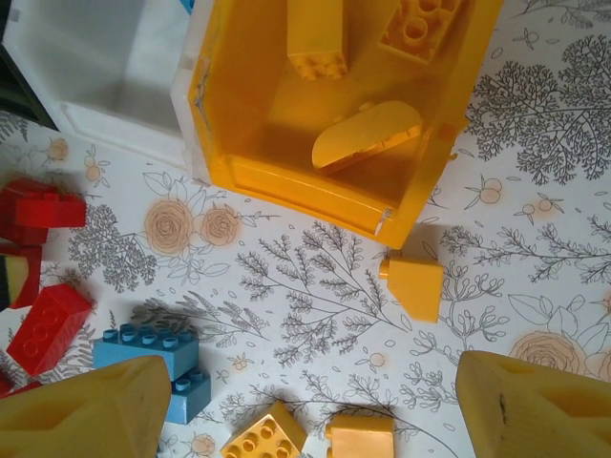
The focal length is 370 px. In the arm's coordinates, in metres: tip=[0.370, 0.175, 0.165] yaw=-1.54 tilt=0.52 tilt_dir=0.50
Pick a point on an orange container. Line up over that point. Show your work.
Orange container: at (305, 186)
Spot straight below the gripper: (368, 287)
Error right in the picture: about -0.029 m
Error up in the picture: about 0.061 m
Picture right, in the arm's axes = (cos(yaw), sin(yaw)) = (cos(-1.54), sin(-1.54)) = (0.031, -1.000)
Picture up, in the arm's axes = (-sin(yaw), cos(yaw)) = (1.000, 0.031)
Move = error right * picture right + error up * picture up = -0.029 * (0.031, -1.000) + 0.061 * (1.000, 0.031) = (0.060, 0.031) m
Goal = tip + move = (0.370, 0.175) + (0.060, 0.031) = (0.430, 0.206) m
Distance to move = sqrt(0.060^2 + 0.031^2) = 0.068 m
Lined up before moving (within 0.02 m)? 0.068 >= 0.02, so no
